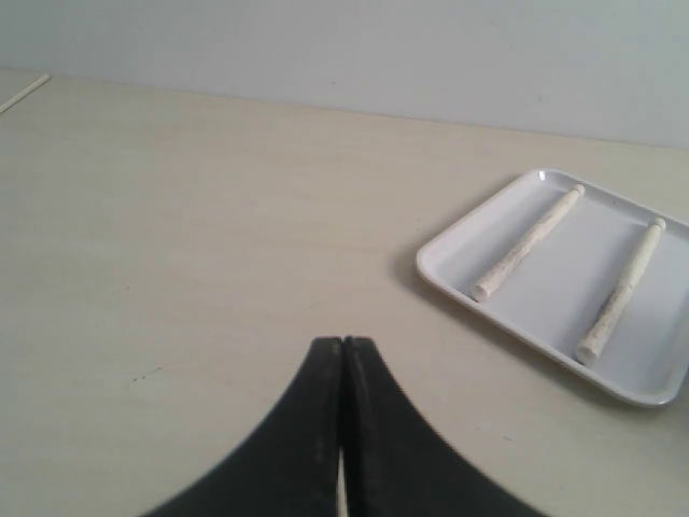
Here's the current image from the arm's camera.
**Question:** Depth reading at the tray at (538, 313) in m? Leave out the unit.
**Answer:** 0.392

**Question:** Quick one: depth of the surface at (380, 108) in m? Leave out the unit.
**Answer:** 0.663

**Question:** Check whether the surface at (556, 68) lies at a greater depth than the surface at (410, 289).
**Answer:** yep

